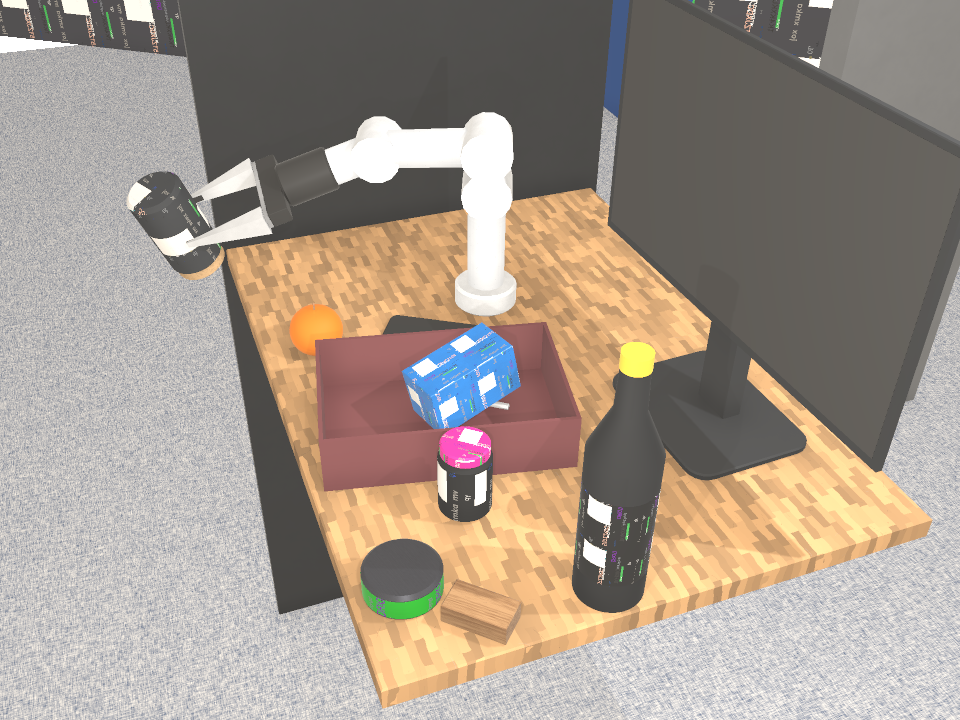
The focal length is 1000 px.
Operator: depth from camera for the box at [462, 378]
Tell me briefly.
Robot: 1189 mm, roughly.
Operator: depth from camera for the bottle at [620, 492]
Tell me briefly.
Robot: 919 mm, roughly.
Operator: depth from camera for the jar at [174, 224]
Tell me briefly.
Robot: 1368 mm, roughly.
Operator: depth from camera for point [706, 367]
Tell me briefly.
Robot: 1262 mm, roughly.
Operator: depth from camera for point [413, 453]
Tell me briefly.
Robot: 1143 mm, roughly.
